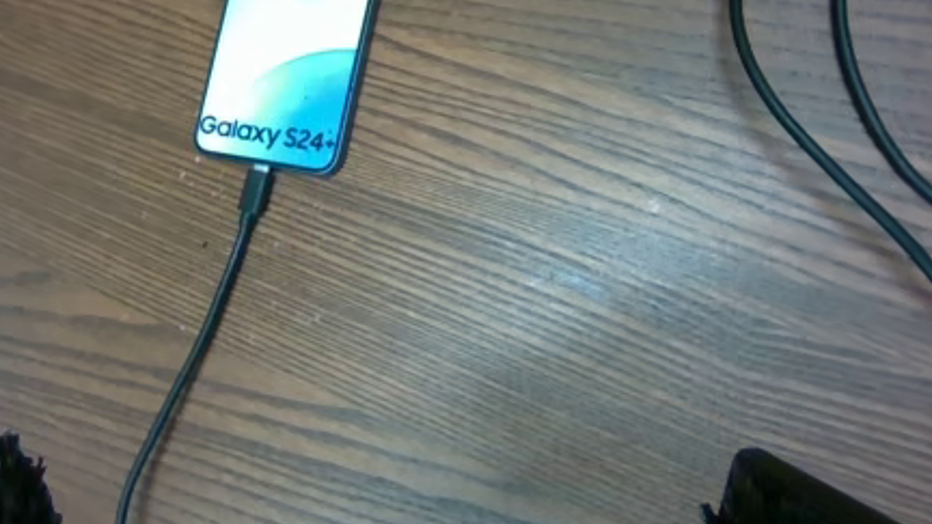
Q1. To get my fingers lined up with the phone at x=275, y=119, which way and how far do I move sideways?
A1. left: 5.2cm

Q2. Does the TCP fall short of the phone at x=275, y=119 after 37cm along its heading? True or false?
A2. false

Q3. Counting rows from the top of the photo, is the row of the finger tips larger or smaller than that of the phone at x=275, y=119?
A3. larger

